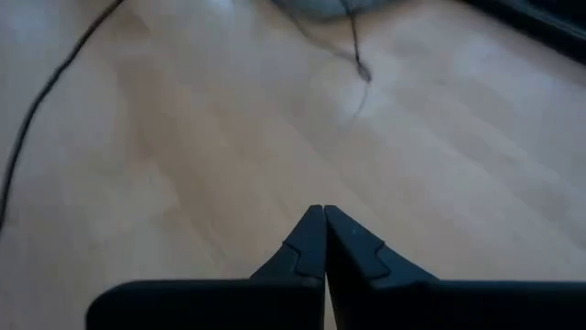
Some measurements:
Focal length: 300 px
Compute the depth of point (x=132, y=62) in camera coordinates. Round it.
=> about 23 centimeters
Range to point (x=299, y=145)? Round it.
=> about 19 centimeters
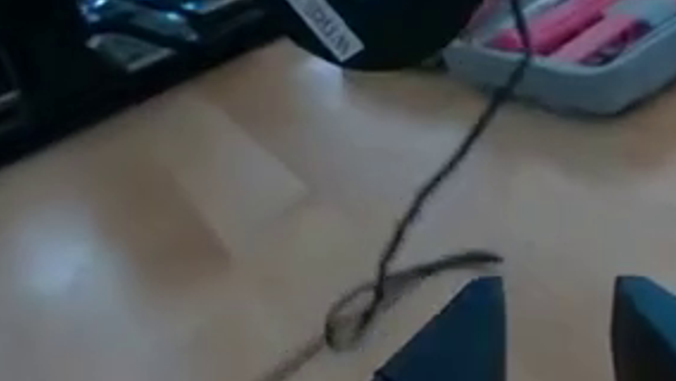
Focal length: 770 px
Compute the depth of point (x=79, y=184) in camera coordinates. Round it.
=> about 44 centimeters
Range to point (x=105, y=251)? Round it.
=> about 36 centimeters
